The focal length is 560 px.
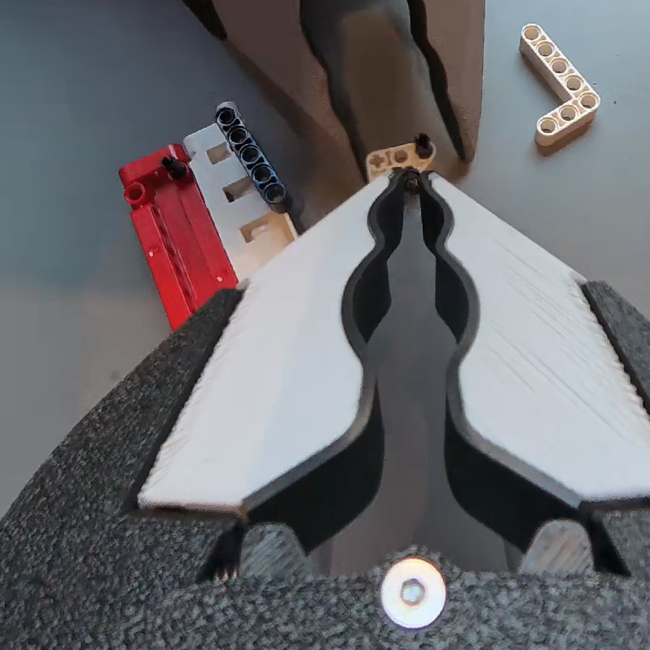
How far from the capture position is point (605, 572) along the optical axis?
0.200 ft

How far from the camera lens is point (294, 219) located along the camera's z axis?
0.191m

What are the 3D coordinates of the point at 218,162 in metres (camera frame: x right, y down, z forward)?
(-0.034, -0.057, 0.194)

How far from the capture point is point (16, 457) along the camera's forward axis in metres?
0.205

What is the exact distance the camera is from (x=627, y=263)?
6.27 inches

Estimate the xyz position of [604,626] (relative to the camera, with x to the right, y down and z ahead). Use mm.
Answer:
(25, 26, 51)

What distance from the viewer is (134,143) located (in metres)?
0.213

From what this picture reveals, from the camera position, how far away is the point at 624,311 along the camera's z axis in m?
0.085

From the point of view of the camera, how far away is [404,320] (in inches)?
6.95

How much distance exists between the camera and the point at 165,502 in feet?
0.234

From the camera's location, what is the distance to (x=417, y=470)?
6.68 inches

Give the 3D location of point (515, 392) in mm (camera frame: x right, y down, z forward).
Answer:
(27, 9, 76)
